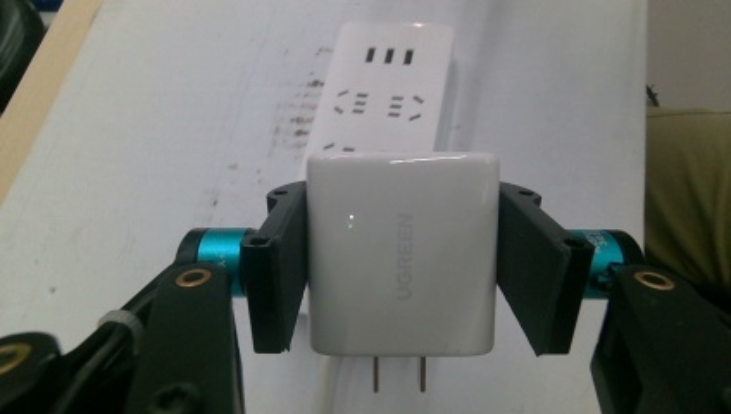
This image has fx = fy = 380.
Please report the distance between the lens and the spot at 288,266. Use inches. 3.2
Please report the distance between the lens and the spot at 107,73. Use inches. 14.1
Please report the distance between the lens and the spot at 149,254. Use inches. 11.3
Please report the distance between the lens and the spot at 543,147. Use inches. 10.0
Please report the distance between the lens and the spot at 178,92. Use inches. 13.1
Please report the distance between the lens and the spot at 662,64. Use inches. 35.8
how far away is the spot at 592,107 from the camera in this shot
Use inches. 10.1
